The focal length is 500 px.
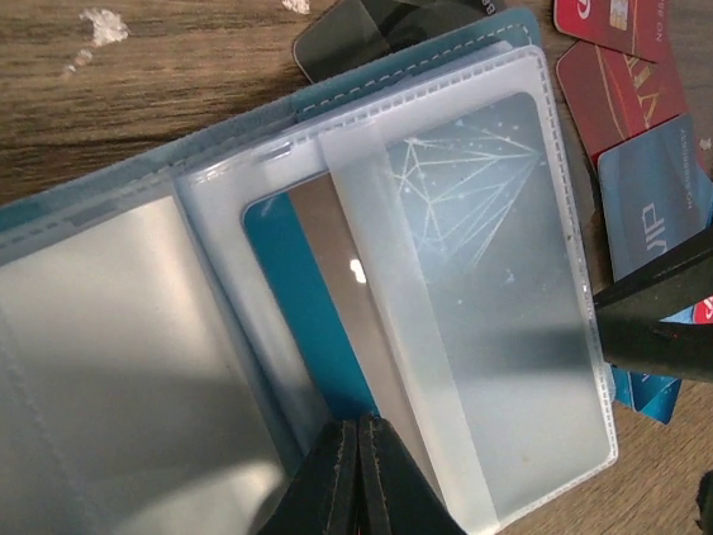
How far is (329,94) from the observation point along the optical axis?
0.086m

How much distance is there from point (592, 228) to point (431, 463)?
84 mm

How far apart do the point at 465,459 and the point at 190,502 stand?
0.174 feet

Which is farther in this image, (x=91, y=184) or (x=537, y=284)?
(x=537, y=284)

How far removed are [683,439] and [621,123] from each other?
123 mm

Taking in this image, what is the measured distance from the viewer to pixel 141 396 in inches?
2.96

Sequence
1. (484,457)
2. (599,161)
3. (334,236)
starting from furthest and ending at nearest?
(599,161), (484,457), (334,236)

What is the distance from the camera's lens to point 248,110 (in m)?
0.085

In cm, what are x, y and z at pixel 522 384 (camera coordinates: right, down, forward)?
(3.4, 2.4, 10.0)

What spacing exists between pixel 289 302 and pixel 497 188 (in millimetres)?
41

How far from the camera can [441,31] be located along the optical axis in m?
0.106

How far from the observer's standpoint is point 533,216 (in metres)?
0.092

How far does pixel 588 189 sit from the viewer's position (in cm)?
13.8

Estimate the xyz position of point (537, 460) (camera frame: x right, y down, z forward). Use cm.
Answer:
(3.9, 4.2, 10.6)

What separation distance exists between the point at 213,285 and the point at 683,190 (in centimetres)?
15.9

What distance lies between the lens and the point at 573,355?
0.336ft

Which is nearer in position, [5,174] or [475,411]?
[5,174]

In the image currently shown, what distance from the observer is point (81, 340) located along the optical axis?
0.227ft

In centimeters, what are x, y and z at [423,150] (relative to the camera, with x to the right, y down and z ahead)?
(1.1, -1.9, 8.2)

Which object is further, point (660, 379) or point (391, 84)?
point (660, 379)

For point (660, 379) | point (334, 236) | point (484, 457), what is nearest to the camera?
point (334, 236)

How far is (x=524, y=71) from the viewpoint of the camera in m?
0.084
